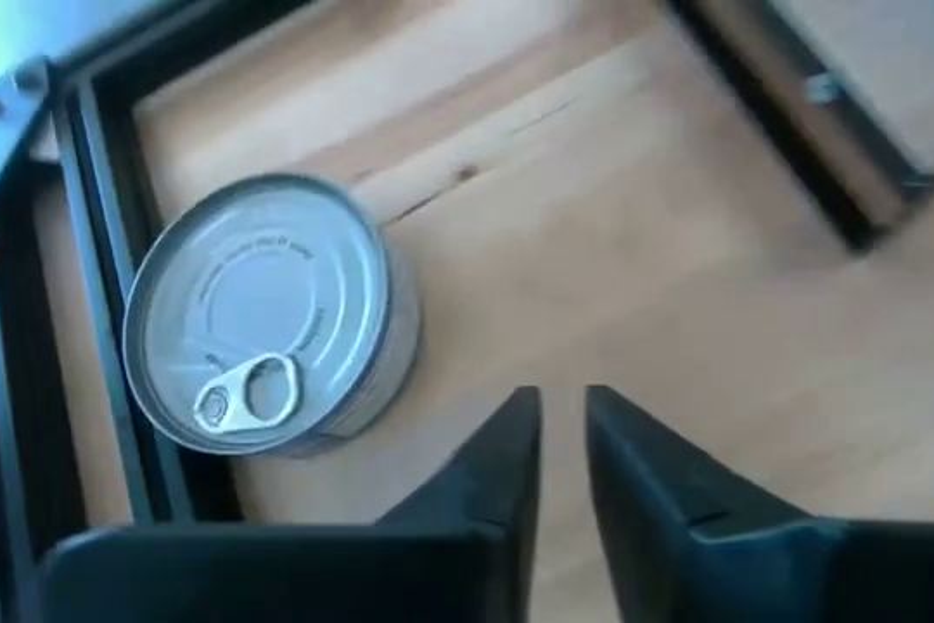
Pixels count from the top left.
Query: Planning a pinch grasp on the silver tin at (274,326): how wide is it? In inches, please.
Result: Just about 3.3 inches.
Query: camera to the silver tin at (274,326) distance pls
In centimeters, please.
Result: Looks like 16.1 centimeters.
